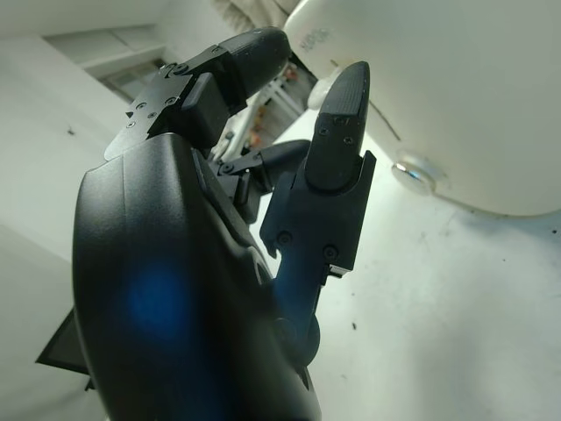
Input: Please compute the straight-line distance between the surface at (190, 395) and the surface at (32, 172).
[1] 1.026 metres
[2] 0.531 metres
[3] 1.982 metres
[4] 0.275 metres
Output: 3
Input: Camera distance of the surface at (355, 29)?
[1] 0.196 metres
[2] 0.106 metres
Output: 2
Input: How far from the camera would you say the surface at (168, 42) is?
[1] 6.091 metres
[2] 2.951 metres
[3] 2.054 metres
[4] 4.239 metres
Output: 2
